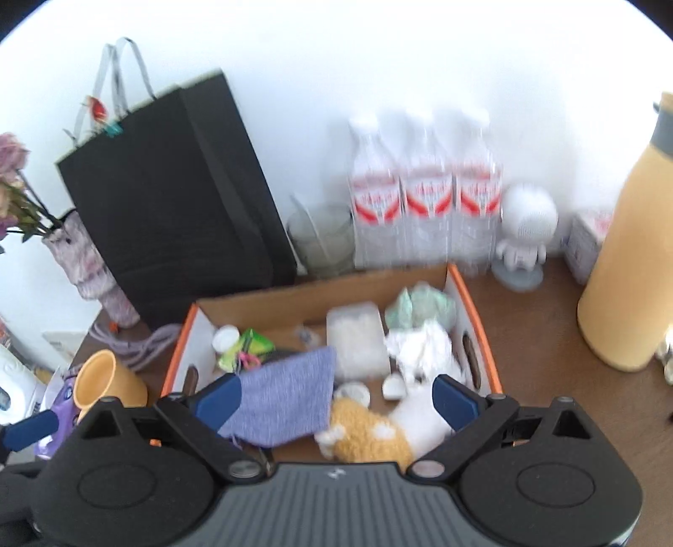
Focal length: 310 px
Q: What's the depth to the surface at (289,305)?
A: approximately 15.3in
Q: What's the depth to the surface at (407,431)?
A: approximately 9.6in
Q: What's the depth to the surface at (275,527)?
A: approximately 1.6in
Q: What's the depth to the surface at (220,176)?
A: approximately 11.3in
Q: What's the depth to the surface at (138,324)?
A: approximately 19.9in
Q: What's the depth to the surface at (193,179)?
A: approximately 10.9in
